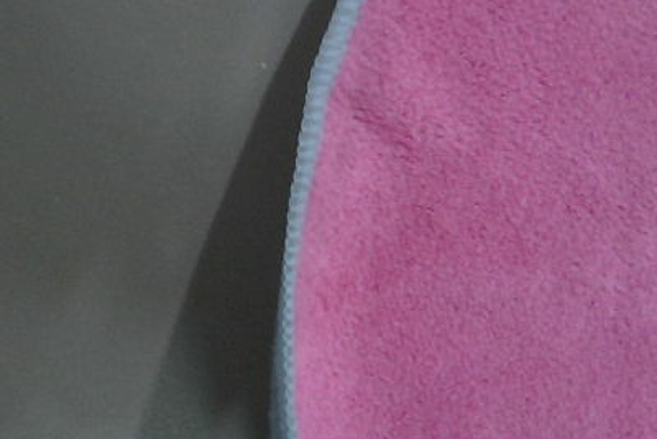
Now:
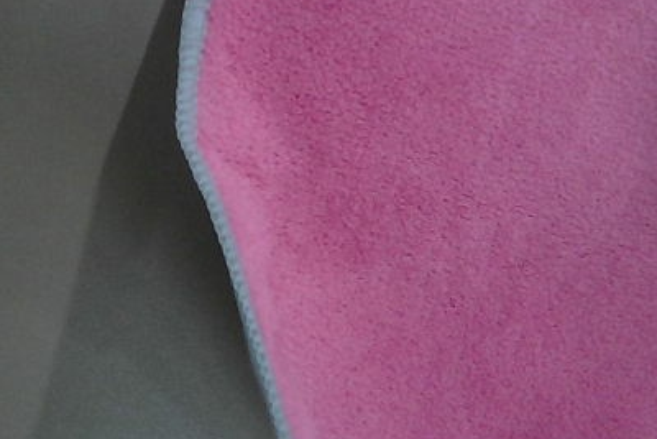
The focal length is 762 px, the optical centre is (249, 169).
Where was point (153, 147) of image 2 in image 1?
[230, 298]
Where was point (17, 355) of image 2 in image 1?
out of view
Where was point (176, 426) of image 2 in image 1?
out of view
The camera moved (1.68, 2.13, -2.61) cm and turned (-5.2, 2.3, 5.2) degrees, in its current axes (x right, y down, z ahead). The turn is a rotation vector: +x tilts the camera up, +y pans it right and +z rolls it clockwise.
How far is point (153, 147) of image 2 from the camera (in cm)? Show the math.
In image 1: (230, 298)
Lens distortion: small
Without the rotation = (230, 298) rotated by (5.2, -2.3, -5.2) degrees = (208, 231)
Disparity in y = 231 - 147 = 84 px
Pixels from centre = 231 - 169 = 62 px
Depth = (focal length * move down - pixels from centre * move ahead) / disparity = (762 * 2.13 - 62 * (-2.61)) / 84 = (1623.06 - (-161.82)) / 84 = 1784.88 / 84 = 21.2 cm
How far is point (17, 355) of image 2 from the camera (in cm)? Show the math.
In image 1: out of view, so can't triangulate
Estimated depth ≈ 21.0 cm
